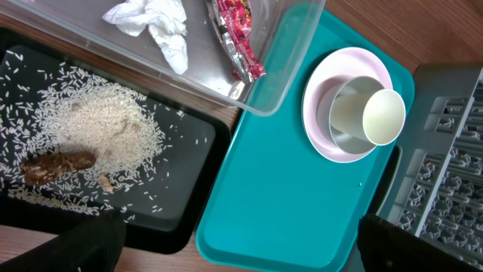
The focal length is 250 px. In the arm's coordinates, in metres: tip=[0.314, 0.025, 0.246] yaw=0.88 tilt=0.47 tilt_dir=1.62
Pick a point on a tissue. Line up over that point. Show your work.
Tissue: pixel (160, 14)
Where the gripper would land: (175, 135)
Error right in the picture ≈ -0.017 m
Error up in the picture ≈ 0.132 m
Picture right, in the arm's axes = (cos(yaw), sin(yaw)) = (cos(0.88), sin(0.88)) = (0.637, 0.771)
Picture up, in the arm's axes = (-sin(yaw), cos(yaw)) = (-0.771, 0.637)
Move = error right * picture right + error up * picture up = -0.017 * (0.637, 0.771) + 0.132 * (-0.771, 0.637) = (-0.113, 0.071) m
Target = tip + move = (0.314, 0.025) + (-0.113, 0.071) = (0.201, 0.096) m
Distance to move = sqrt((-0.113)^2 + 0.071^2) = 0.133 m
Lined up to begin with (within 0.02 m)? 0.133 >= 0.02, so no
